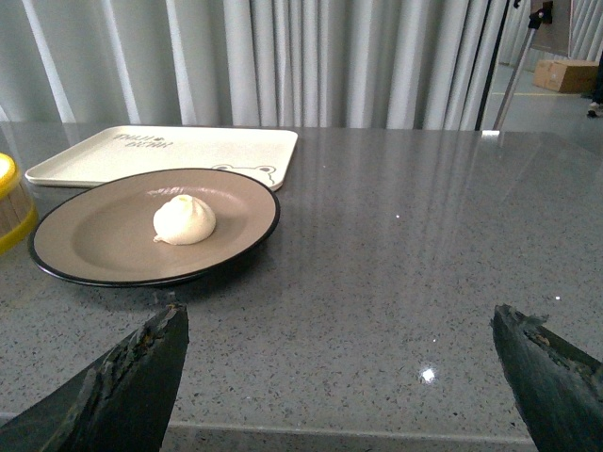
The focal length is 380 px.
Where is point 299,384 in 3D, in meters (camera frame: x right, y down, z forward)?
(-0.002, 0.103, 0.249)

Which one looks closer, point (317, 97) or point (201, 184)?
point (201, 184)

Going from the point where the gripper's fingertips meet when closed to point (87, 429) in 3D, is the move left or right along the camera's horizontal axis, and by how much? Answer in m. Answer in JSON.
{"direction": "left", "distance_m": 0.043}

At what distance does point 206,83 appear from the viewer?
77.8cm

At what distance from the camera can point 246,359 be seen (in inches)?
10.53

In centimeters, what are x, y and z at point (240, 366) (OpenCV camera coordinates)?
(-4.3, 9.5, 26.2)

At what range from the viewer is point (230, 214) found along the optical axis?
0.40 meters

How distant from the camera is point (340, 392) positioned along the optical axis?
24.4cm

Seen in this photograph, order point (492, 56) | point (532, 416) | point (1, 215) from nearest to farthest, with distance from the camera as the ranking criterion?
point (532, 416) < point (1, 215) < point (492, 56)

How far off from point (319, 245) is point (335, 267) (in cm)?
4.4

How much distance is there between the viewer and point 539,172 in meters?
0.58

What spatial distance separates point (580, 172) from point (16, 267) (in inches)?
29.80

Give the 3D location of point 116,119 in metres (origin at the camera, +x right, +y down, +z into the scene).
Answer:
(-0.430, -0.259, 0.864)

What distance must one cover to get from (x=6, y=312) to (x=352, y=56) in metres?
0.68

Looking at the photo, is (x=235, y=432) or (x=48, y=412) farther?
(x=235, y=432)

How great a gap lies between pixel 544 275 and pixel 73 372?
40.4cm

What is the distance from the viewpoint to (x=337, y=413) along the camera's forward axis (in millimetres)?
231

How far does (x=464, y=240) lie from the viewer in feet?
1.33

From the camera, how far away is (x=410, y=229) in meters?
0.43

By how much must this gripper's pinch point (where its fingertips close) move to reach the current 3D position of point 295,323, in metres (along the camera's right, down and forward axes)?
(-0.013, 0.051, 0.198)

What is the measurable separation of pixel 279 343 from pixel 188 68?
0.65 m

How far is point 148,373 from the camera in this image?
7.8 centimetres

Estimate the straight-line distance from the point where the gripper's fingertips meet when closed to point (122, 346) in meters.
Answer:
0.05

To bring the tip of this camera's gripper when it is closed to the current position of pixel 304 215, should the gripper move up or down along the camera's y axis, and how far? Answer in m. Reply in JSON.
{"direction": "up", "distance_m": 0.041}

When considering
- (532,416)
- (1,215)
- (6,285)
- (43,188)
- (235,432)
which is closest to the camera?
(532,416)

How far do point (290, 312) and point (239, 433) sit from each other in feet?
0.35

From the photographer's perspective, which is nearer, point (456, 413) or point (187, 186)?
point (456, 413)
